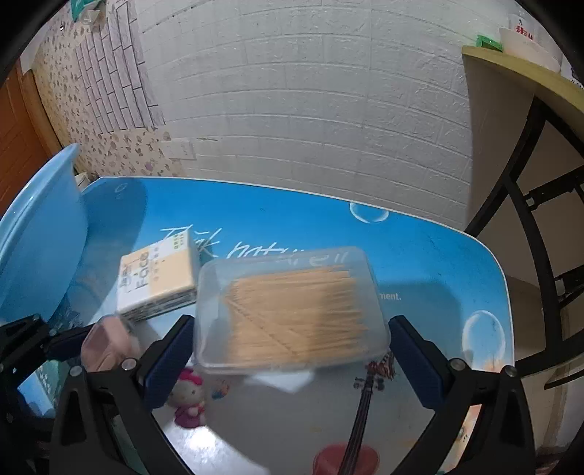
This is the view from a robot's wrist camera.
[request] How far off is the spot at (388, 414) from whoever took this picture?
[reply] 90 mm
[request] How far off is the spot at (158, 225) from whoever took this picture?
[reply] 178 mm
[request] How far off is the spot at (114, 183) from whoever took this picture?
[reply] 238 mm
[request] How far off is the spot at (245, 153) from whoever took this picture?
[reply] 670 mm
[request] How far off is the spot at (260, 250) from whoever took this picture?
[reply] 158 mm
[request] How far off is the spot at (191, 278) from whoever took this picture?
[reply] 120 mm
